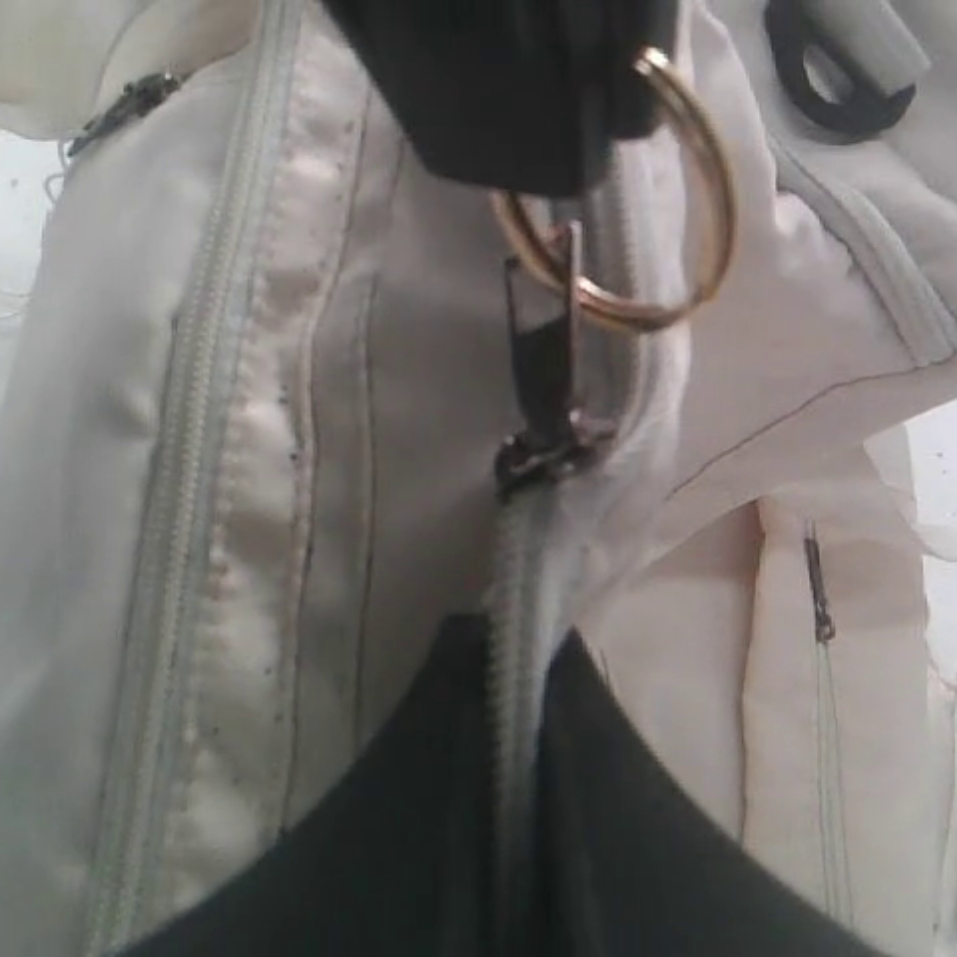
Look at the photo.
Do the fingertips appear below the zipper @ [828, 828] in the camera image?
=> no
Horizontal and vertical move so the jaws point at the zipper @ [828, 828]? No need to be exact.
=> 12 cm to the right, then 19 cm down
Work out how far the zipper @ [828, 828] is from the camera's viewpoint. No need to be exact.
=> 37 cm
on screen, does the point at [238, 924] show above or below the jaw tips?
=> below
